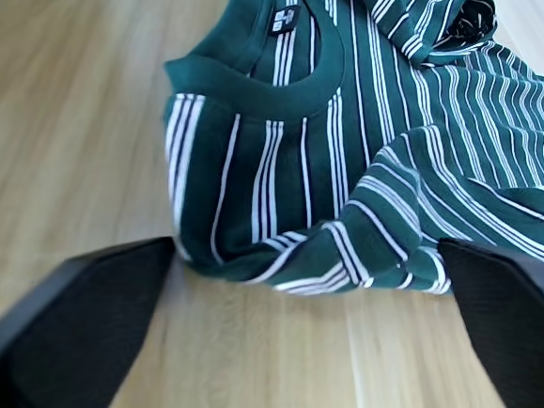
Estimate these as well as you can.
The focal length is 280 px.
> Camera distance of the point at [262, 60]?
0.15 meters.
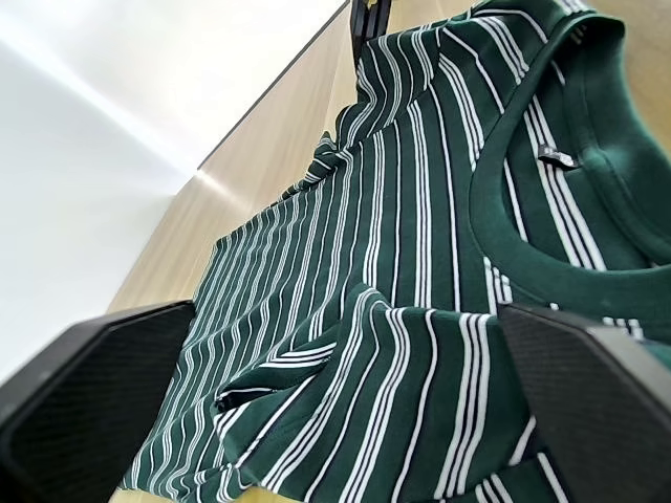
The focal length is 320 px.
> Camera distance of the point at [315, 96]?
0.48 meters.
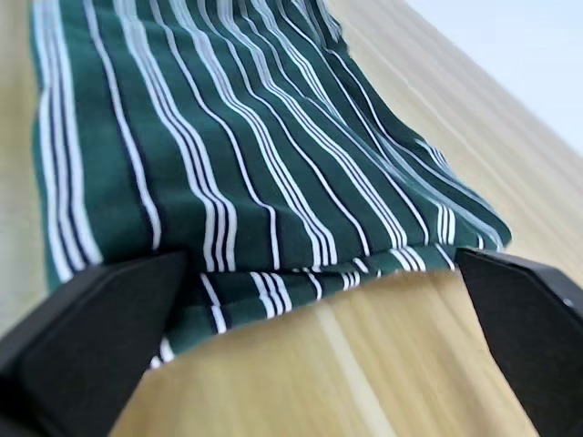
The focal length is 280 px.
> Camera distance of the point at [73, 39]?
0.13 meters.
